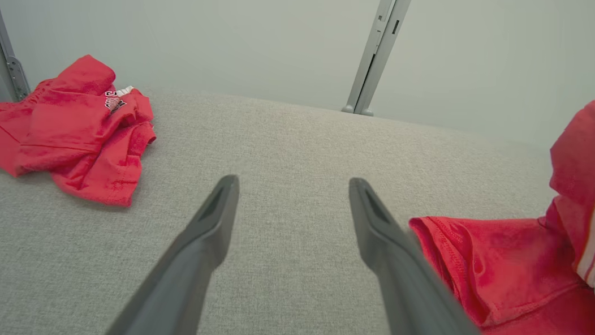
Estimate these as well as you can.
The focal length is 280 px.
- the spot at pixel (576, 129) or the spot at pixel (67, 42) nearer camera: the spot at pixel (576, 129)
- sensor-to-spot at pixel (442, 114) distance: 91.8 cm
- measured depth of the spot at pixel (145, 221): 23.6 cm
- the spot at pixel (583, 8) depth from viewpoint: 73.7 cm
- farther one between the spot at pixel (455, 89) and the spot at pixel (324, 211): the spot at pixel (455, 89)
